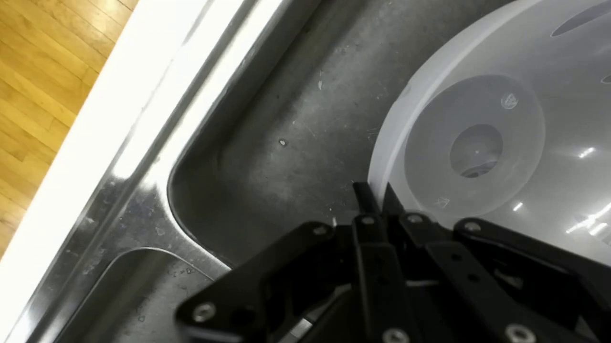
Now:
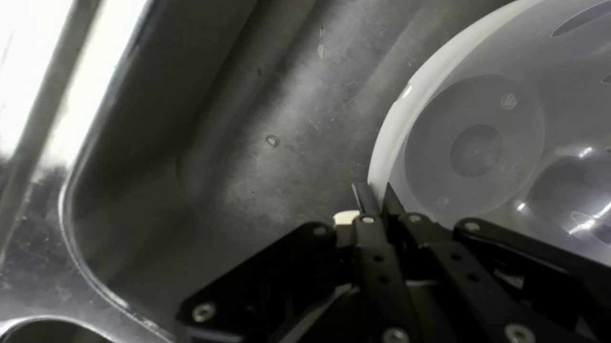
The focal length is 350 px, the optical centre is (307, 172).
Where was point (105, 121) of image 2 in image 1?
[201, 131]
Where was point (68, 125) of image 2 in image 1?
[181, 132]
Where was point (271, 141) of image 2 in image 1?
[282, 142]
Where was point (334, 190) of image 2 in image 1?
[323, 179]
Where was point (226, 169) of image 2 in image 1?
[249, 160]
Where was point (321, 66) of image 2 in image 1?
[319, 95]
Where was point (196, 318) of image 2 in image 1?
on the gripper
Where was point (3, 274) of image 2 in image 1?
[122, 218]
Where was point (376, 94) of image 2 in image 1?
[355, 115]
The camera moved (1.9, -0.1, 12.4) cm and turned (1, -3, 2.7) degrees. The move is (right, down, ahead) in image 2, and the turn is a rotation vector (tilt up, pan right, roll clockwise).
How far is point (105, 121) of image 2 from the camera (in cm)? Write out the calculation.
Same point in image 1: (201, 131)
Lens distortion: small
Corrected for the turn = (201, 131) rotated by (-1, 3, -2.7) degrees = (219, 142)
Shift in x = 219 - 105 = 114 px
Pixels from centre = 219 - 307 = -88 px
Depth = (focal length * move right - pixels from centre * move ahead) / shift = (350 * 1.9 - (-88) * 12.4) / 114 = (665 - (-1091.2)) / 114 = 1756.2 / 114 = 15.4 cm
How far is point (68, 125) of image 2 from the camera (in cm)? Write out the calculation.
Same point in image 1: (181, 132)
Lens distortion: small
Corrected for the turn = (181, 132) rotated by (-1, 3, -2.7) degrees = (200, 144)
Shift in x = 200 - 68 = 132 px
Pixels from centre = 200 - 307 = -107 px
Depth = (focal length * move right - pixels from centre * move ahead) / shift = (350 * 1.9 - (-107) * 12.4) / 132 = (665 - (-1326.8)) / 132 = 1991.8 / 132 = 15.1 cm
